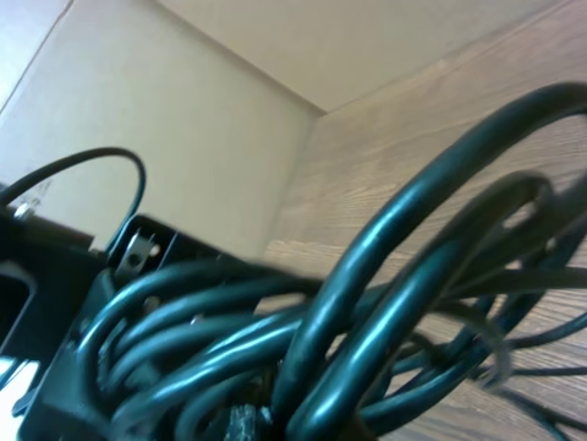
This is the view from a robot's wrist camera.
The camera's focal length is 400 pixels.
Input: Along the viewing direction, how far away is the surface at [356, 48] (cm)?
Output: 79.6 cm
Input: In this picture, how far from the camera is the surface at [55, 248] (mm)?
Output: 161 mm
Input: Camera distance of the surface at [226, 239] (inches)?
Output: 41.1 in
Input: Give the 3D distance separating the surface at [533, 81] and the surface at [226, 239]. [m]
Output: 0.758 m
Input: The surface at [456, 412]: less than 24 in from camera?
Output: yes
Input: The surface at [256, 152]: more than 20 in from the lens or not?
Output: yes
